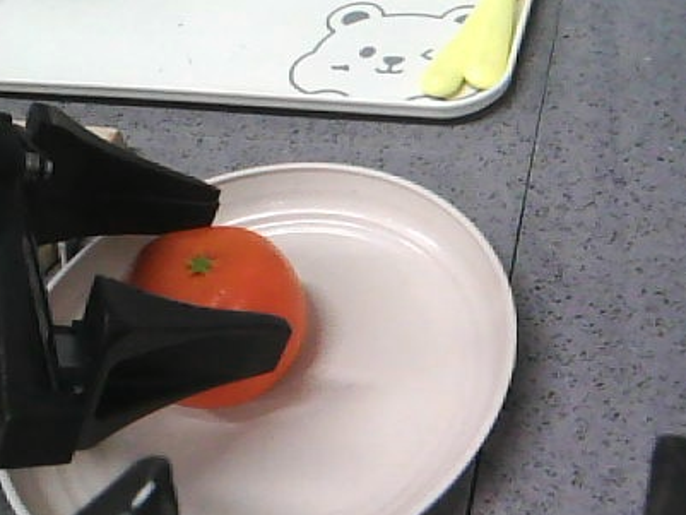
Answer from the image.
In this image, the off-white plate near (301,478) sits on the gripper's left.
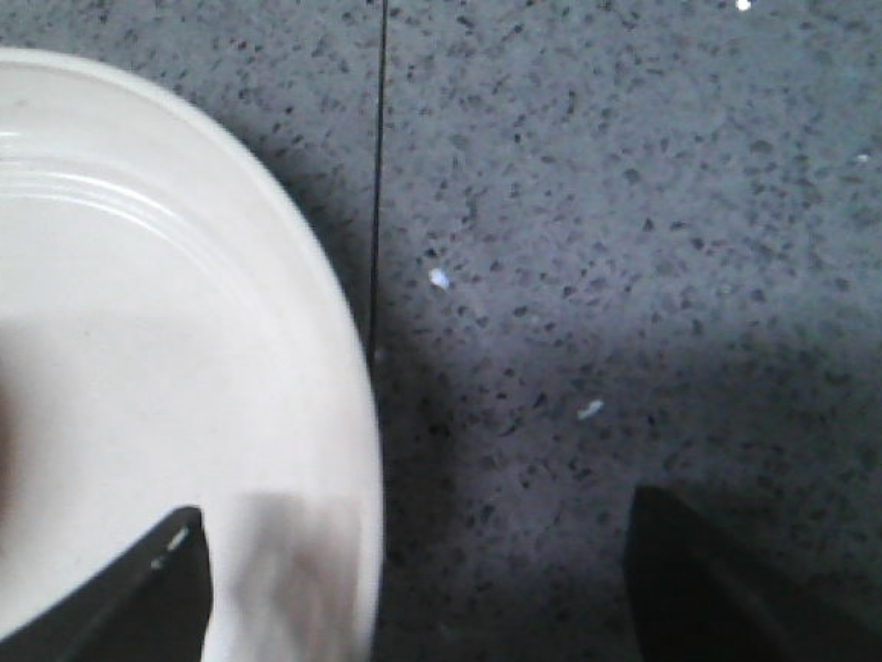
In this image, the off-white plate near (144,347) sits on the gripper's left.
